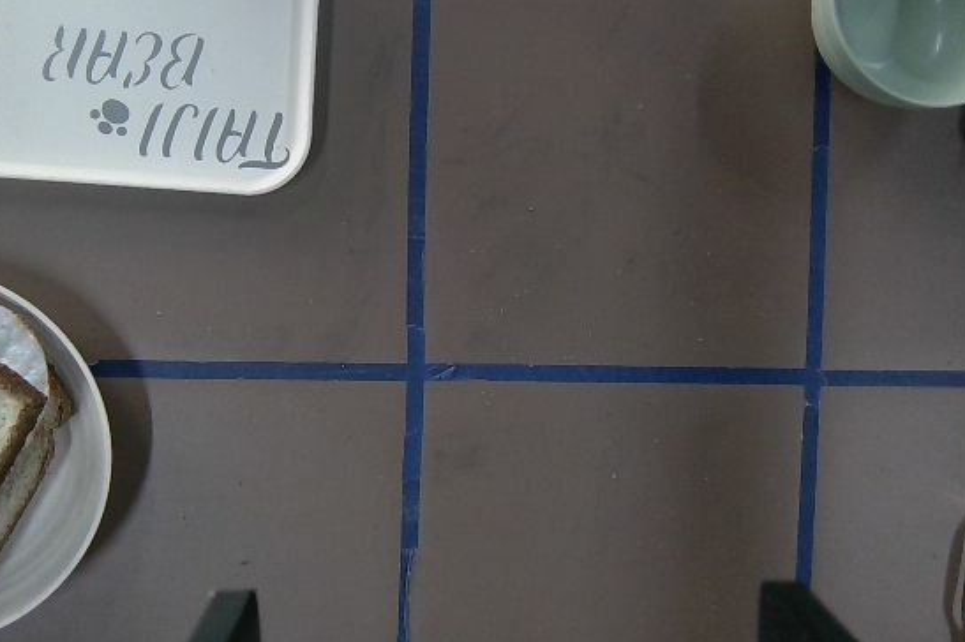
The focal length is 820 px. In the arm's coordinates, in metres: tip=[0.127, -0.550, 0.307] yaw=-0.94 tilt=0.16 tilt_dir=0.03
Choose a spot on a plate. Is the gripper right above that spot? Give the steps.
Plate: at (57, 528)
Spot straight below the gripper: (417, 422)
Error right in the picture: about -0.198 m
Error up in the picture: about -0.052 m
Picture right, in the arm's axes = (cos(yaw), sin(yaw)) = (cos(-0.94), sin(-0.94)) = (0.590, -0.808)
Picture up, in the arm's axes = (-sin(yaw), cos(yaw)) = (0.808, 0.590)
Move = error right * picture right + error up * picture up = -0.198 * (0.590, -0.808) + (-0.052) * (0.808, 0.590) = (-0.159, 0.129) m
Target = tip + move = (0.127, -0.550) + (-0.159, 0.129) = (-0.032, -0.421) m
Length of the move = sqrt((-0.159)^2 + 0.129^2) = 0.205 m
Lined up (within 0.02 m)? 0.205 >= 0.02, so no
